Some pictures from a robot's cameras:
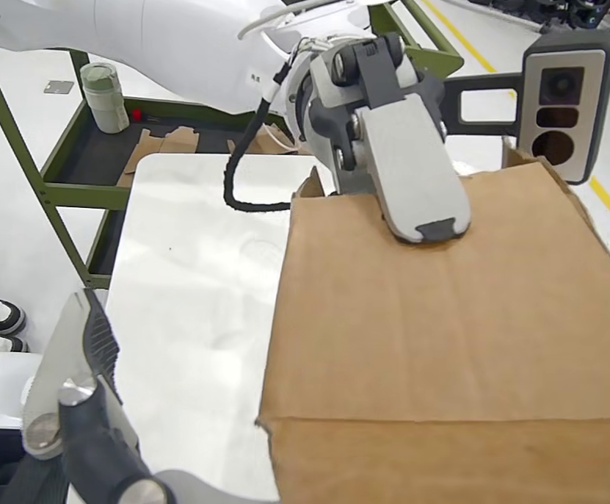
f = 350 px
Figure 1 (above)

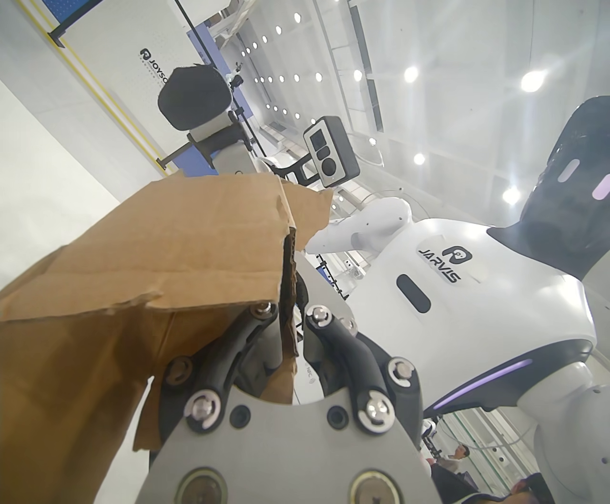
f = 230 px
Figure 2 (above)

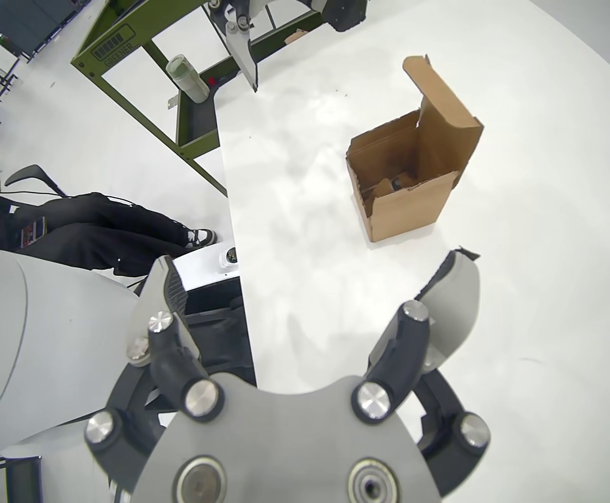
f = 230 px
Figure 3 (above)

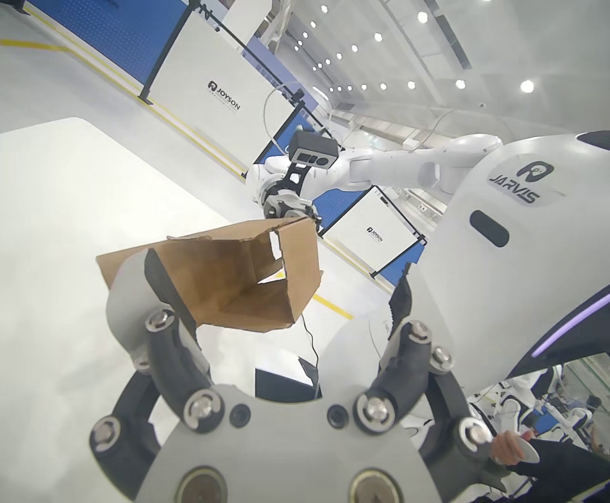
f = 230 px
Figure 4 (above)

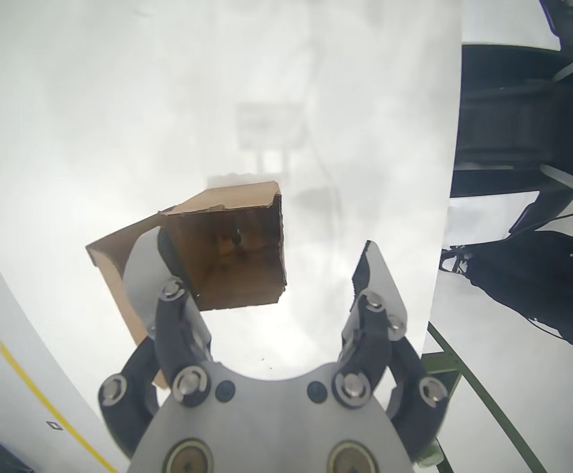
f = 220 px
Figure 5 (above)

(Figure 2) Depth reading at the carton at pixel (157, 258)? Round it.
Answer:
about 8 centimeters
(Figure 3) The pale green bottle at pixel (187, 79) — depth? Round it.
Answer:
about 72 centimeters
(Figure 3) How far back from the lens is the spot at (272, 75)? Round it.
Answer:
about 46 centimeters
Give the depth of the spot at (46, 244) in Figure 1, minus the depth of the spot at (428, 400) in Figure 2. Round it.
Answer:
80 centimeters
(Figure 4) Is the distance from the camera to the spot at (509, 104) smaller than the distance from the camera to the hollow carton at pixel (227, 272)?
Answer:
no
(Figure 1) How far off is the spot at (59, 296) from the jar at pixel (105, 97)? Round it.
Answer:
about 61 centimeters
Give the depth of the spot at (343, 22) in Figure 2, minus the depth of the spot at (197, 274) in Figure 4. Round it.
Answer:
382 centimeters
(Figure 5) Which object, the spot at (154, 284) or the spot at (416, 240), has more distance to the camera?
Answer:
the spot at (416, 240)
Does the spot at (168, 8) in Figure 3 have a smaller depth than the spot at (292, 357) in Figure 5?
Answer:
no
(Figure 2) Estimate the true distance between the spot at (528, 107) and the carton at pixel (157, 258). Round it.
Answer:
about 452 centimeters
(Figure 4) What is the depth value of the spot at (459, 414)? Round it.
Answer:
about 6 centimeters
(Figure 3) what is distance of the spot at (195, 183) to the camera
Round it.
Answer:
about 133 centimeters
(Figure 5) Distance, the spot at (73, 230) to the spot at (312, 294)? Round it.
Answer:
about 30 centimeters
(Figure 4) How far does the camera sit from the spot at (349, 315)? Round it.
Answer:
about 247 centimeters
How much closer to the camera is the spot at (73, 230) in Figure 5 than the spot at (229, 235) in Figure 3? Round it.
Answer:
89 centimeters
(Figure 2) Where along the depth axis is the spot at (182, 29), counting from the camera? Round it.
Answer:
about 194 centimeters
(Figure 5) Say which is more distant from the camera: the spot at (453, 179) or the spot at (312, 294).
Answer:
the spot at (453, 179)
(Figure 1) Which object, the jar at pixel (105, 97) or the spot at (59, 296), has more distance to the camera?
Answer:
the spot at (59, 296)
